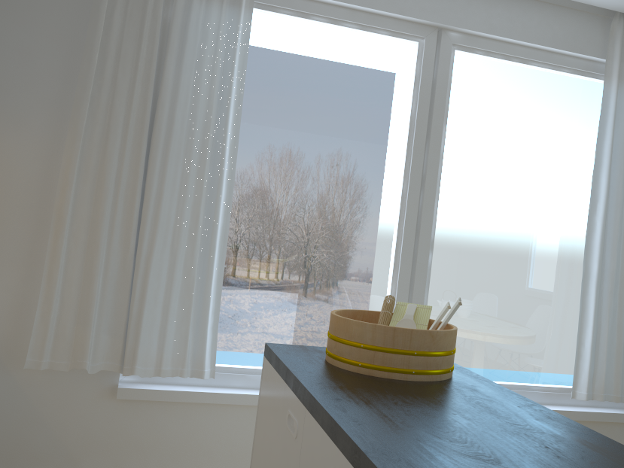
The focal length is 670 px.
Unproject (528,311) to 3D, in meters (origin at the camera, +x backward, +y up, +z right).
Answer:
(-3.61, -0.42, 1.18)

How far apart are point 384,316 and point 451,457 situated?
913mm

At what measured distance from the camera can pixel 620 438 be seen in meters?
3.66

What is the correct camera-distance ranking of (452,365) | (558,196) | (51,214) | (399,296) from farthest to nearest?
(558,196)
(399,296)
(51,214)
(452,365)

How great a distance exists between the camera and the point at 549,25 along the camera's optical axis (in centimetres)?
350

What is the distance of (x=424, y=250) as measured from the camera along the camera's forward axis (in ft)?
11.2

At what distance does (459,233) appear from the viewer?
351 centimetres

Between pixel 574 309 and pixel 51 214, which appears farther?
pixel 574 309

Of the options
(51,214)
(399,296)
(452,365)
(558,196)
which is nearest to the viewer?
(452,365)

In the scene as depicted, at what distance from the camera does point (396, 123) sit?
341cm

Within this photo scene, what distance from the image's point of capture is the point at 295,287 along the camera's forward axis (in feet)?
10.9

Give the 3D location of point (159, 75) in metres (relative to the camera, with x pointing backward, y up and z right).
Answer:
(-3.01, 0.72, -0.69)

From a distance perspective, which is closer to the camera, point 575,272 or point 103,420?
point 103,420

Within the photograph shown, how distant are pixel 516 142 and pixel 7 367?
8.90 feet

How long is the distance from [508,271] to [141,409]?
78.0 inches

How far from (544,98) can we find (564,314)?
3.94ft

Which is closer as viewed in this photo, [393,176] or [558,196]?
[393,176]

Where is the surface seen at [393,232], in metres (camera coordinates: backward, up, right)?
(-3.42, 0.01, 0.42)

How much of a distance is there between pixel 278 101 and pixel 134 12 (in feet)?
2.53

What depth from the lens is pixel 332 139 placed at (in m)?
3.33

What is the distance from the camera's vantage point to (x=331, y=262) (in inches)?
132

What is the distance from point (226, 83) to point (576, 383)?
2.38 m

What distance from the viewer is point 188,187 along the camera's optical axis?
298 cm
